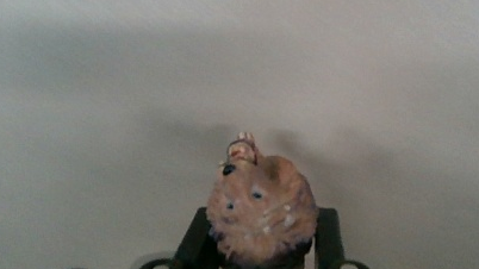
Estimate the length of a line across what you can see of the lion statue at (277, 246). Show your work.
Physical size: about 2.7 cm
Opposite edges: (217, 246), (311, 246)
Size in the image = 311 - 217 = 94 px
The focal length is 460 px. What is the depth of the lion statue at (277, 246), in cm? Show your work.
Depth = focal length * physical size / size in the image = 460 * 2.7 / 94 = 13.2 cm
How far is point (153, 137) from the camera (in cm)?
21.9
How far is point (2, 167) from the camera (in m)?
0.232
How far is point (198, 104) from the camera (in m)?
0.214
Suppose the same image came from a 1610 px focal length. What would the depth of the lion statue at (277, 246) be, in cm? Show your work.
Depth = focal length * physical size / size in the image = 1610 * 2.7 / 94 = 46.2 cm
